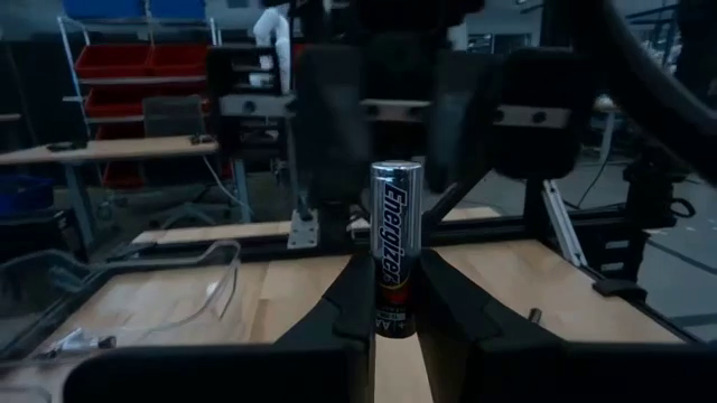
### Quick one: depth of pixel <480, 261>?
Estimated at 0.585m.

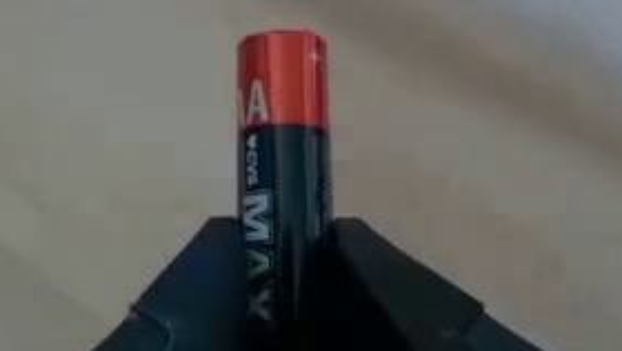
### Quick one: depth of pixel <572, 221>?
Estimated at 0.210m.

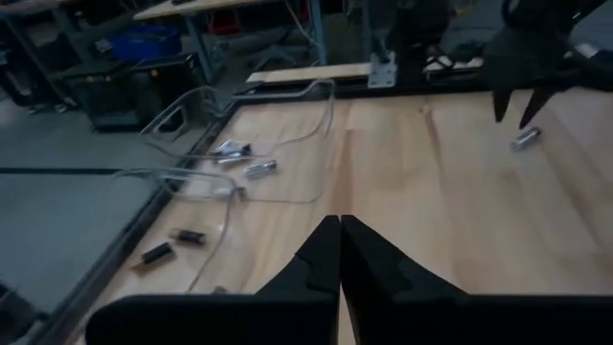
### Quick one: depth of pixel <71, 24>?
Estimated at 2.900m.

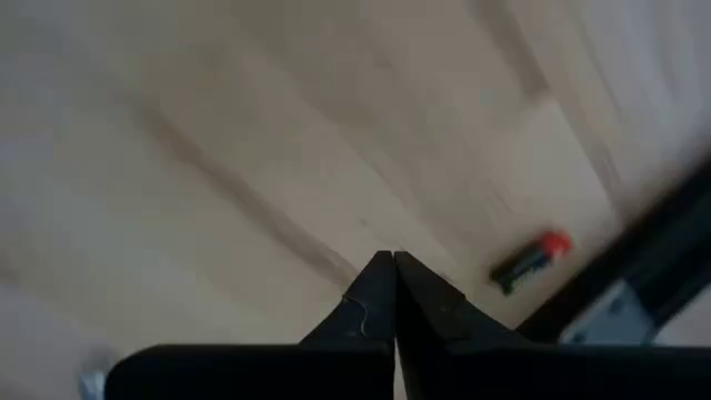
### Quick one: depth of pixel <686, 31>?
Estimated at 0.187m.

